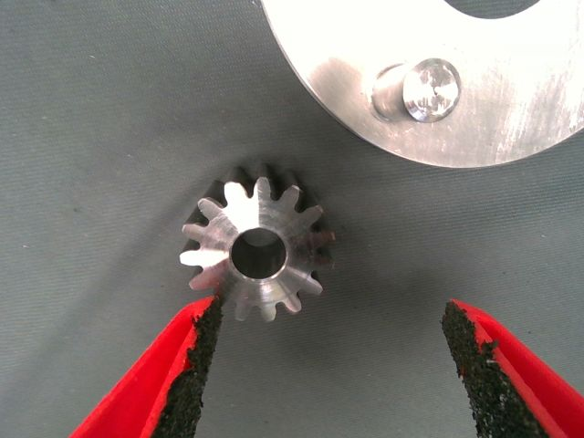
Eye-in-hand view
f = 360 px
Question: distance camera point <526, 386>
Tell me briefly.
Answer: Measured from the camera, point <526, 386> is 6.6 centimeters away.

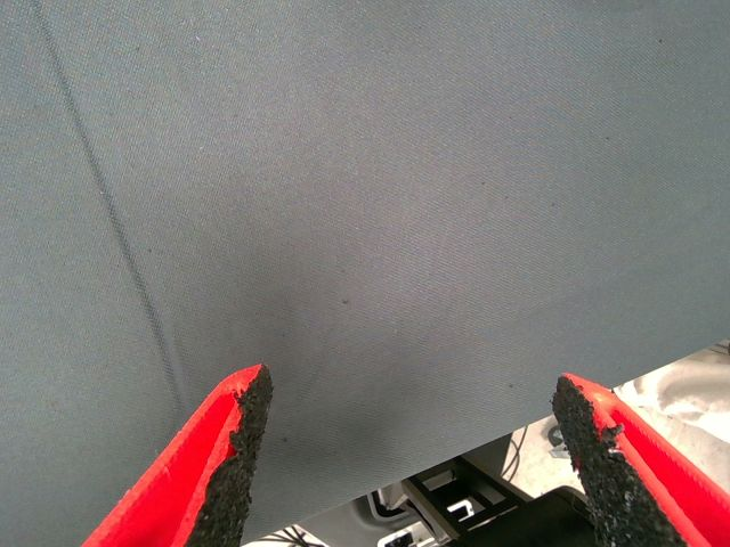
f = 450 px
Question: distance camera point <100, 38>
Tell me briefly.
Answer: Measured from the camera, point <100, 38> is 13.7 centimeters away.

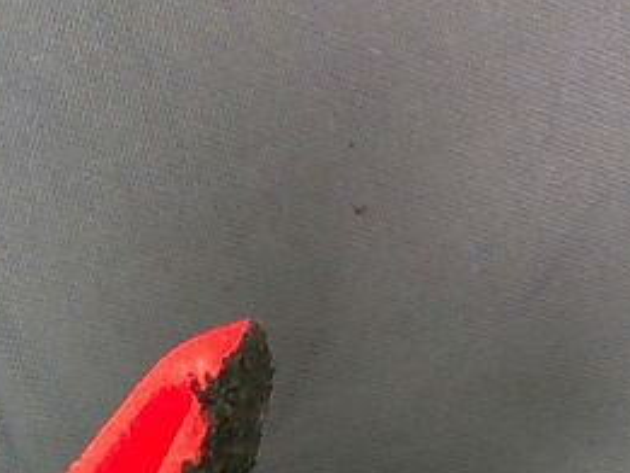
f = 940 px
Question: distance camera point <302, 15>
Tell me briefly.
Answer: Measured from the camera, point <302, 15> is 16.5 centimeters away.

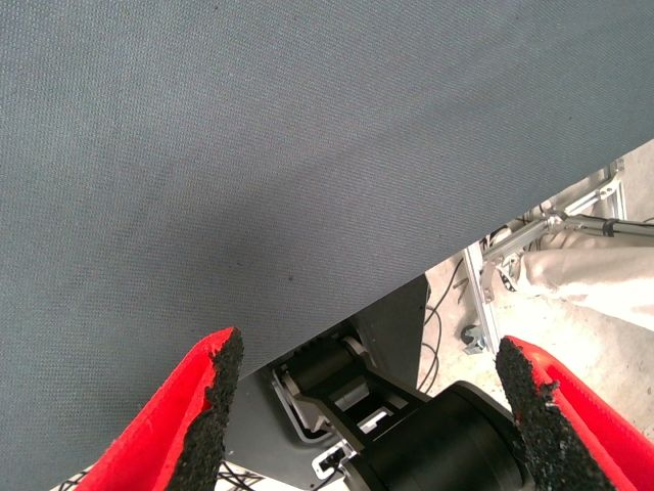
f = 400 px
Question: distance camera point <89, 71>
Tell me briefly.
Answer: Measured from the camera, point <89, 71> is 10.9 centimeters away.

